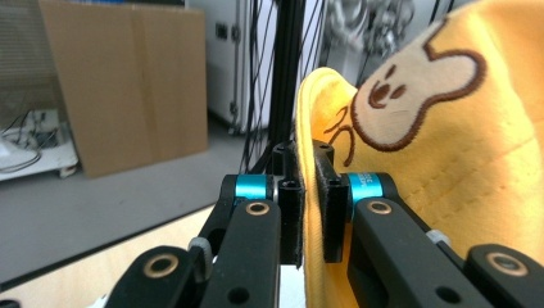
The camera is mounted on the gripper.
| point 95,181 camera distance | 1.60 metres. |
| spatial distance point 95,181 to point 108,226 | 0.42 metres. |
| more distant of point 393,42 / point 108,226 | Point 393,42. |
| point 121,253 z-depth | 0.38 metres. |
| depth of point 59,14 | 1.20 metres. |
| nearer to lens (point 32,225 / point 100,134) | Point 32,225. |
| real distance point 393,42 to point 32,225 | 2.91 metres. |
